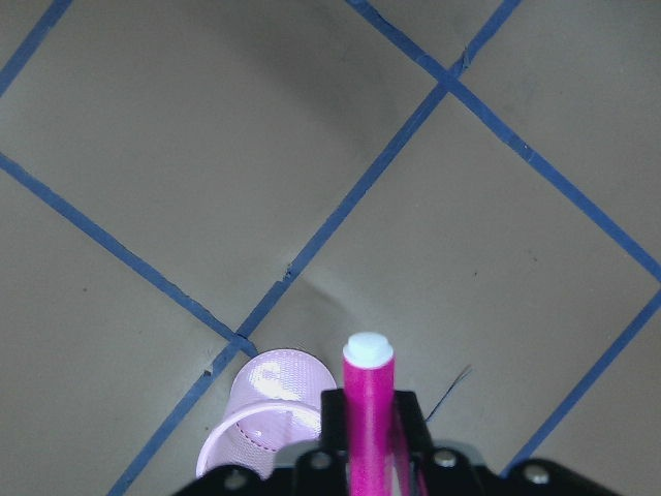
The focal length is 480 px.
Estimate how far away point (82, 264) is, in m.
0.347
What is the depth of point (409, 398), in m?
0.148
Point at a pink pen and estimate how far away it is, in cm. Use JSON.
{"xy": [368, 350], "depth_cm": 14.5}
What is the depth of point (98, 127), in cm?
33.7
